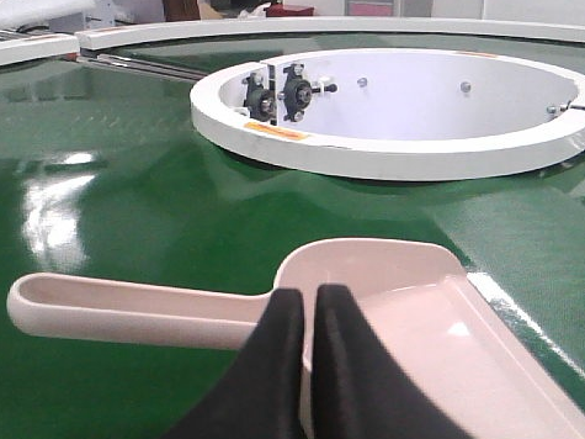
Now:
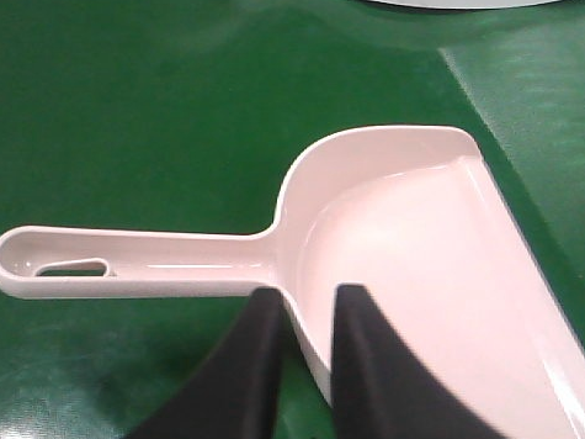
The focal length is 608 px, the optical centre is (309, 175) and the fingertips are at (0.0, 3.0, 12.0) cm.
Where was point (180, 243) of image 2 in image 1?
[182, 301]
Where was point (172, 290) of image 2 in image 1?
[174, 332]
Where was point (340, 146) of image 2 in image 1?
[331, 252]
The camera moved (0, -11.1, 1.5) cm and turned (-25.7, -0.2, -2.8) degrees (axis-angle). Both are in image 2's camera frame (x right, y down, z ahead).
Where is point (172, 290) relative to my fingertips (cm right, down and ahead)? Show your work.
In image 1: (174, 332)
Lens distortion: small
With the camera's turn undone = (174, 332) rotated by (25.7, 0.2, 2.8) degrees = (177, 48)
Shift in y = 48 - 290 = -242 px
Pixels from centre = 48 - 175 = -127 px
Depth = (focal length * move down - pixels from centre * move ahead) / shift = (608 * (-11.1) - (-127) * 1.5) / (-242) = (-6748.8 - (-190.5)) / (-242) = -6558.3 / (-242) = 27.1 cm
Right of the camera = (x - centre x) * depth / focal length = (172 - 309) * 27.1 / 608 = -6.1 cm
Down from the camera = (y - centre y) * depth / focal length = (290 - 175) * 27.1 / 608 = 5.1 cm
From the fingertips = (right, down, depth) - fingertips = (-6.1, 5.1, 27.1) - (0.0, 3.0, 12.0) = (-6.1, 2.1, 15.1) cm
Would the fingertips close on that exact spot? no
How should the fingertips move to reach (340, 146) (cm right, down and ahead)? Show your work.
In image 1: (331, 252)
Lens distortion: small
With the camera's turn undone = (331, 252) rotated by (25.7, 0.2, 2.8) degrees = (337, -27)
Shift in y = -27 - 146 = -173 px
Pixels from centre = -27 - 175 = -202 px
Depth = (focal length * move down - pixels from centre * move ahead) / shift = (608 * (-11.1) - (-202) * 1.5) / (-173) = (-6748.8 - (-303)) / (-173) = -6445.8 / (-173) = 37.3 cm
Right of the camera = (x - centre x) * depth / focal length = (340 - 309) * 37.3 / 608 = 1.9 cm
Down from the camera = (y - centre y) * depth / focal length = (146 - 175) * 37.3 / 608 = -1.8 cm
From the fingertips = (right, down, depth) - fingertips = (1.9, -1.8, 37.3) - (0.0, 3.0, 12.0) = (1.9, -4.8, 25.3) cm
Would the fingertips close on that exact spot? no
